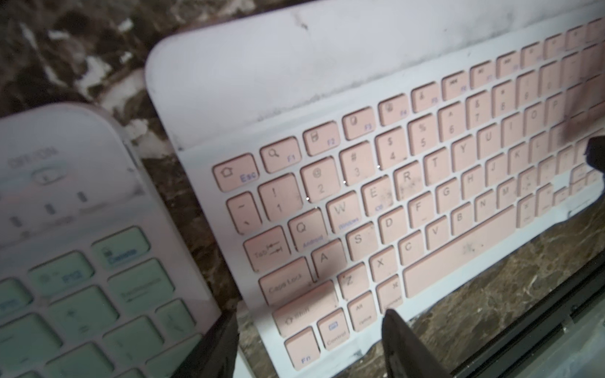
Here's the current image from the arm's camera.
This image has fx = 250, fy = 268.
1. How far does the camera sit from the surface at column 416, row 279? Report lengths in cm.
Approximately 13.6cm.
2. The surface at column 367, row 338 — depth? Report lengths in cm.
It's about 13.5cm away.
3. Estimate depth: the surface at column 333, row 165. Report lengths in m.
It's 0.101m away.
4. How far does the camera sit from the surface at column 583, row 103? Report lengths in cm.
About 14.7cm from the camera.
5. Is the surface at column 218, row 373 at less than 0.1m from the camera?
Yep.
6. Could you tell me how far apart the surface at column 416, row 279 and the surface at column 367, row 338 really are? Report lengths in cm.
Close to 4.0cm.
